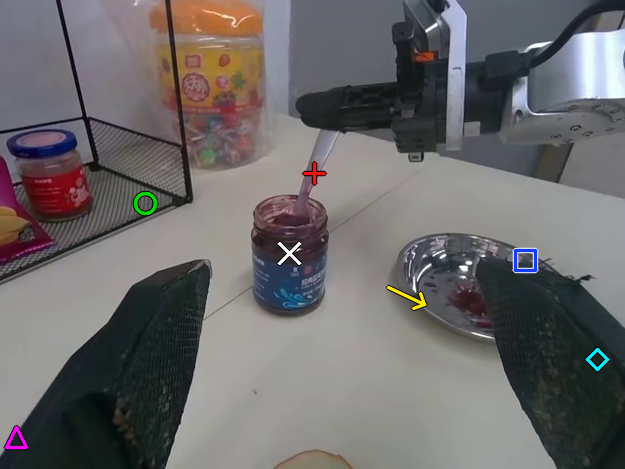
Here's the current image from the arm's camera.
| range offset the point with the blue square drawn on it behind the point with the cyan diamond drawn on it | 0.278m. |
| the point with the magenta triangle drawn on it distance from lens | 0.054m. |
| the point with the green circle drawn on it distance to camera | 0.439m. |
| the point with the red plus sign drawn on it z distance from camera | 0.280m. |
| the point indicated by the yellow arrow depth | 0.286m. |
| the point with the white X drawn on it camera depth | 0.268m. |
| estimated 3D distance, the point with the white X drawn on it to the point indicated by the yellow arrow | 0.107m. |
